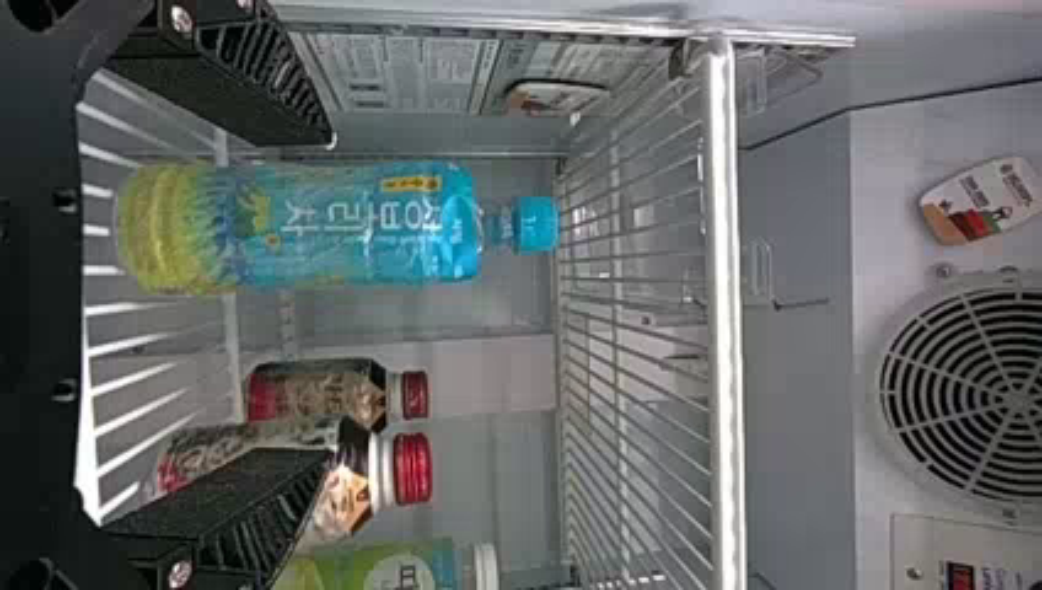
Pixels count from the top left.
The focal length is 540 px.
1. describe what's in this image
A wrist or gripper camera with black ribbed fingers looks into a refrigerated unit, seen sideways, with several drink bottles on white wire shelves and a fan grille off to the right.
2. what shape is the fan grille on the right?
It's round, with concentric rings and radial spokes.
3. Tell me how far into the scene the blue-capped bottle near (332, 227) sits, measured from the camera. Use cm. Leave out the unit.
24.8
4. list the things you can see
drink bottles, wire shelves, black gripper fingers, fan grille, stickers, small digital display
